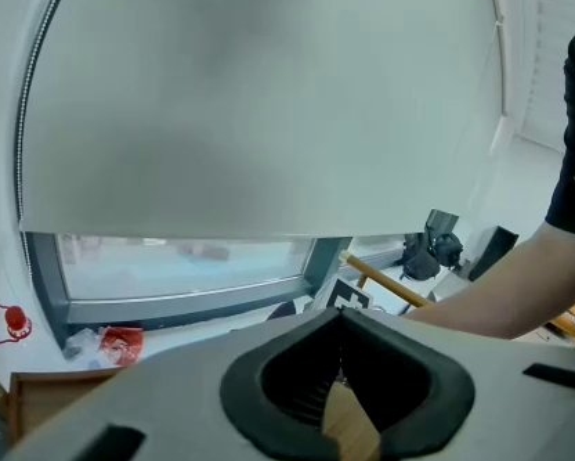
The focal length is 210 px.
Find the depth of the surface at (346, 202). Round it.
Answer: 0.62 metres
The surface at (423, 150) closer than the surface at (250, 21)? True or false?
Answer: False
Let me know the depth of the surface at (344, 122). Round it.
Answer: 0.46 metres
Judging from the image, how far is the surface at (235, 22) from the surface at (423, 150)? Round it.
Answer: 0.82 metres
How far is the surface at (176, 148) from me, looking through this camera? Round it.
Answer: 0.33 metres
